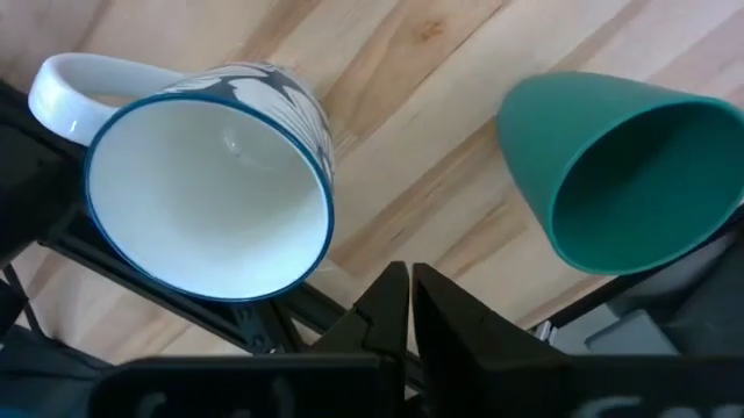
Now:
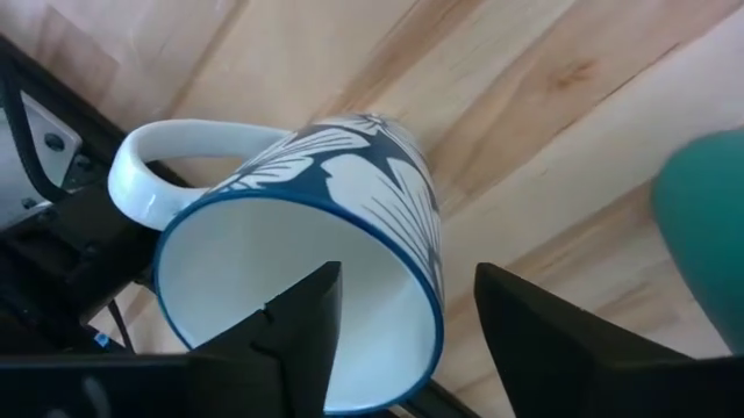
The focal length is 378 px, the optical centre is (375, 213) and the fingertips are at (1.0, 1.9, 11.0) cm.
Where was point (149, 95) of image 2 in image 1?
[42, 47]
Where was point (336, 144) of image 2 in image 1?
[240, 73]
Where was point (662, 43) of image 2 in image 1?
[491, 4]
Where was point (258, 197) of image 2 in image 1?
[179, 99]
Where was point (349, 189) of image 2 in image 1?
[252, 97]
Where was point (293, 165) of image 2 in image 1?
[206, 81]
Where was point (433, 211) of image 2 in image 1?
[323, 129]
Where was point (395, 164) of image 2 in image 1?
[290, 90]
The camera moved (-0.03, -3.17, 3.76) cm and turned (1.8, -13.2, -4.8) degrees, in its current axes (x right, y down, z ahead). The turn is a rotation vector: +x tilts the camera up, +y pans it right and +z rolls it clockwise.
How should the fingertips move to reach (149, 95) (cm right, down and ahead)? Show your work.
In image 1: (42, 47)
Lens distortion: small
Without the rotation = (42, 47) rotated by (-1.8, 13.2, 4.8) degrees = (187, 64)
Shift in x = 187 − 149 = 38 px
Pixels from centre = 187 − 375 = -188 px
Depth = (focal length × move right − pixels from centre × move ahead) / shift = (378 × (-0.03) − (-188) × 3.76) / 38 = (-11.34 − (-706.88)) / 38 = 695.54 / 38 = 18.3 cm
Right of the camera ≈ -11.1 cm
Down from the camera ≈ -5.8 cm
From the fingertips = (right, down, depth) − fingertips = (-11.1, -5.8, 18.3) − (1.0, 1.9, 11.0) = (-12.1, -7.7, 7.3) cm
If I closed now, would that point be between the fingertips? no
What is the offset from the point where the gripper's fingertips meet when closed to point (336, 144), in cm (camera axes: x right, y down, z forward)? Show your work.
In image 1: (240, 73)
Lens distortion: small
Without the rotation = (240, 73) rotated by (-1.8, 13.2, 4.8) degrees = (344, 86)
Shift in y = 86 − 144 = -58 px
Pixels from centre = 86 − 213 = -127 px
Depth = (focal length × move down − pixels from centre × move ahead) / shift = (378 × (-3.17) − (-127) × 3.76) / (-58) = (-1198.26 − (-477.52)) / (-58) = -720.74 / (-58) = 12.4 cm
Right of the camera = (x − centre x) × depth / focal length = (336 − 375) × 12.4 / 378 = -1.3 cm
Down from the camera = (y − centre y) × depth / focal length = (144 − 213) × 12.4 / 378 = -2.3 cm
From the fingertips = (right, down, depth) − fingertips = (-1.3, -2.3, 12.4) − (1.0, 1.9, 11.0) = (-2.3, -4.2, 1.4) cm
If I closed now, would that point be between the fingertips? no
